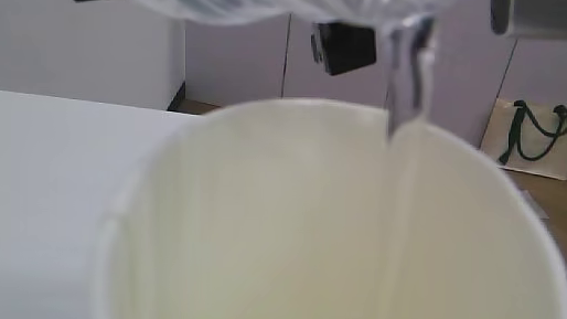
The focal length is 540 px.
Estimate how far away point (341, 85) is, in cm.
215.7
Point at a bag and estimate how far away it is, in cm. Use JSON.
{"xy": [531, 137], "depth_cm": 215.2}
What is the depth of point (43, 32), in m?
0.921
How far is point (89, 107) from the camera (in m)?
0.481
